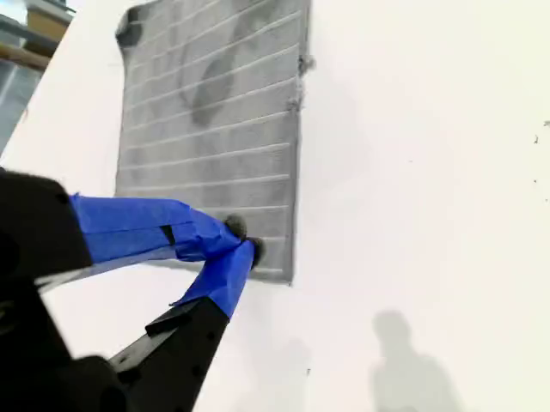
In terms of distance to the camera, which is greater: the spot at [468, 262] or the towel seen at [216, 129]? The towel seen at [216, 129]
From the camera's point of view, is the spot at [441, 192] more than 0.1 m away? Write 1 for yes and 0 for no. 1
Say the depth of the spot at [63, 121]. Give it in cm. Approx. 55.3 cm
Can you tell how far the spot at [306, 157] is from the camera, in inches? Approx. 10.7 in
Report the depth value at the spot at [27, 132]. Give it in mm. Approx. 651 mm
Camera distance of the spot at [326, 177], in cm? Approx. 25.8 cm
